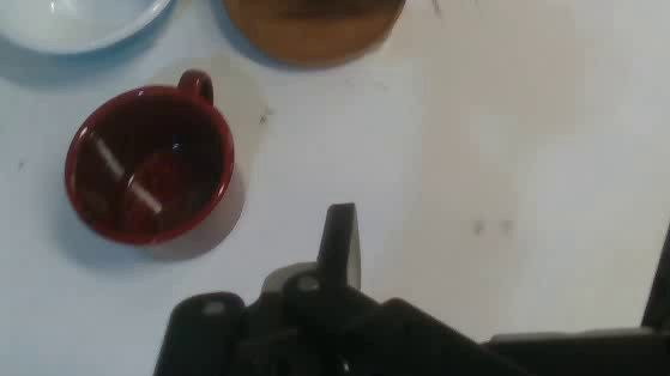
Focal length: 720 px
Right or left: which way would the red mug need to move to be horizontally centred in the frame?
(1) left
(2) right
2

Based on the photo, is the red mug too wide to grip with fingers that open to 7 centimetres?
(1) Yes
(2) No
1

